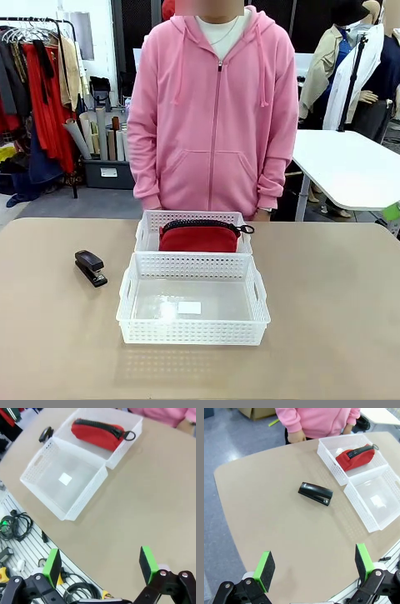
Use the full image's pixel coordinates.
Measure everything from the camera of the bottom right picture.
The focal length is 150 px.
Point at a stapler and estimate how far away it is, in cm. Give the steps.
Position in the image: (315, 493)
Endpoints: (300, 486), (331, 498)
Apparent span = √((331 − 300)² + (498 − 486)²) = 33 px
Real span ≈ 11.2 cm
Depth = focal length × real span / apparent span = 150 × 11.2 / 33 = 50.9 cm
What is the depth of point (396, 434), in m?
2.693
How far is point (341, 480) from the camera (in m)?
0.555
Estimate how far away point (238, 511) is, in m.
0.470
